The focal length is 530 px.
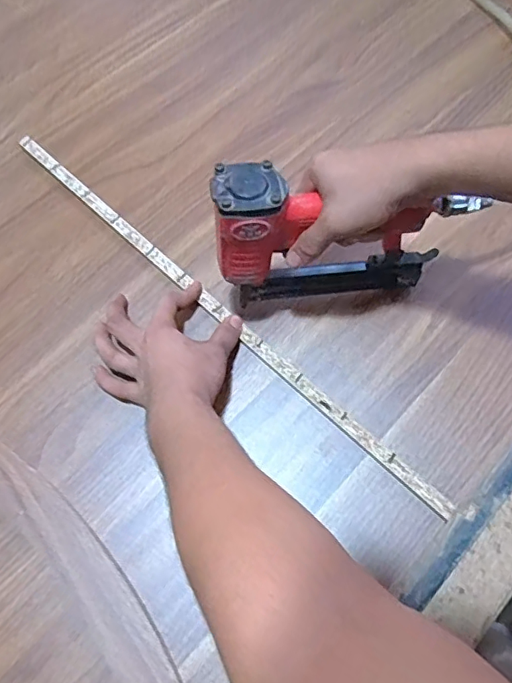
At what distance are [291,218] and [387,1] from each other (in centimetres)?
54.7

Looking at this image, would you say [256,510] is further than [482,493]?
No

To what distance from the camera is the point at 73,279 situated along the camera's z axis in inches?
24.29

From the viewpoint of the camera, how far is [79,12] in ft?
2.507

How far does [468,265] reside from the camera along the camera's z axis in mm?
605

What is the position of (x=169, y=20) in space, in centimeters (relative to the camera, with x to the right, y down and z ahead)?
(-12.7, -47.2, 76.9)

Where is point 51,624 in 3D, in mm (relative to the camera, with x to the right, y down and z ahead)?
(-178, 245, 478)

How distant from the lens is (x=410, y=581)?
1.632 ft

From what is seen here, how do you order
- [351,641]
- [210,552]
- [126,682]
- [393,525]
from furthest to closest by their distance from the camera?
[393,525] → [126,682] → [210,552] → [351,641]

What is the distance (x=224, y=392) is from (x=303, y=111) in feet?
1.314

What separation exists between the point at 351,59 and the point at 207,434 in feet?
1.993

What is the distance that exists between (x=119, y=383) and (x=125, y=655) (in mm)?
238

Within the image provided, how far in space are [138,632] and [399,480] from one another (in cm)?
26.9

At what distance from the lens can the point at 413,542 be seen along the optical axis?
1.670 feet

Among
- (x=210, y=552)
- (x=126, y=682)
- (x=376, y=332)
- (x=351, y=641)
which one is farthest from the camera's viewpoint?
(x=376, y=332)

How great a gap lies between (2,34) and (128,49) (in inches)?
7.13

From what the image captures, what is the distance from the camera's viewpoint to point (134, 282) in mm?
611

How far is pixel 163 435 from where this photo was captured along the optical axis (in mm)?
424

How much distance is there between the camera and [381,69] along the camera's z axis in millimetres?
733

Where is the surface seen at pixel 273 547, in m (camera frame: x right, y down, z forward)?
(0.009, 0.101, 0.266)

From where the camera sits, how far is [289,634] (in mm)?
223

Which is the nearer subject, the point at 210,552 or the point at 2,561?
the point at 210,552

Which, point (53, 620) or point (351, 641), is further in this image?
point (53, 620)
